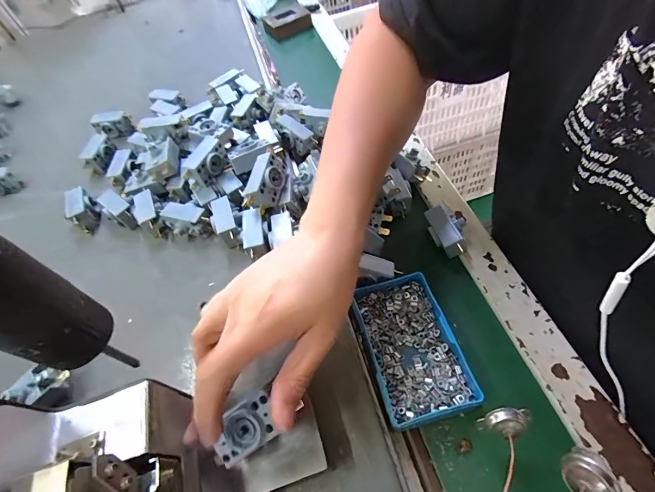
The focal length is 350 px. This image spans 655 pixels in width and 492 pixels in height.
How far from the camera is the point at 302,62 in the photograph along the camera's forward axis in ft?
2.13

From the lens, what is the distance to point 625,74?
0.18 metres

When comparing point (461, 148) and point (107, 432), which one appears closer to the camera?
point (107, 432)

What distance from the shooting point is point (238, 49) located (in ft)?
2.55

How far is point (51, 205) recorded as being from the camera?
17.26 inches

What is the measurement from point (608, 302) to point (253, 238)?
26.5 centimetres

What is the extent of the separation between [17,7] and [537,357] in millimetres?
1433

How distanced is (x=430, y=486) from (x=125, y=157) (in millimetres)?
459

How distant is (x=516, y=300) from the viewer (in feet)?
1.01

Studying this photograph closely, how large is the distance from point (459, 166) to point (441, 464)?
100.5cm

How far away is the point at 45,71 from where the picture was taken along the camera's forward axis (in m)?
0.70

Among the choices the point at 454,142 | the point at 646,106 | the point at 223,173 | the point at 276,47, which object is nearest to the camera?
the point at 646,106

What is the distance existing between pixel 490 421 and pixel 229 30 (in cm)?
81.7

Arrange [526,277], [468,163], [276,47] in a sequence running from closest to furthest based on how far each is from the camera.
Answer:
1. [526,277]
2. [276,47]
3. [468,163]

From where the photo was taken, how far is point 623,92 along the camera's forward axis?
19.0 cm

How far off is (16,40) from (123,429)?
0.94 meters

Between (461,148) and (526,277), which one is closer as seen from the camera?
(526,277)

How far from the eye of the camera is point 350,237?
234mm

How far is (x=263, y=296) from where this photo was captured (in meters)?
0.21

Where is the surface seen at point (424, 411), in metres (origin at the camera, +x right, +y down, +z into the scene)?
(0.073, 0.125, 0.262)

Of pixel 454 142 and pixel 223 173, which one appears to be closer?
pixel 223 173

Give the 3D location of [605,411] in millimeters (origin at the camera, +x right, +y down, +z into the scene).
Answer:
(203, 120, 252)

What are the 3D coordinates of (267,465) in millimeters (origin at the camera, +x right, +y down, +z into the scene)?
(-38, 139, 219)
